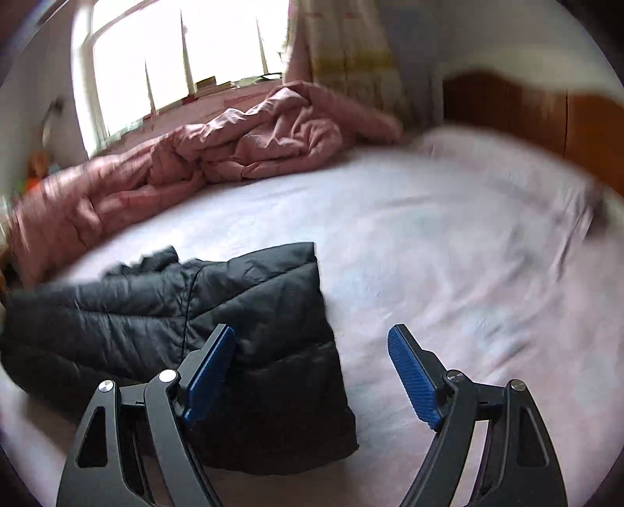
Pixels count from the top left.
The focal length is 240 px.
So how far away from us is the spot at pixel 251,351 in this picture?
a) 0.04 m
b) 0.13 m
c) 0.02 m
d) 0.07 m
b
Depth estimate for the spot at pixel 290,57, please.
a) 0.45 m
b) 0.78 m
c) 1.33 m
b
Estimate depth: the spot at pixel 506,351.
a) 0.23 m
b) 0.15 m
b
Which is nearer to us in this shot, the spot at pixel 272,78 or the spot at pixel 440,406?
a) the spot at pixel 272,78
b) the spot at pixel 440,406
b
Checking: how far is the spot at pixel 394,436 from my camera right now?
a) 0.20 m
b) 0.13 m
b
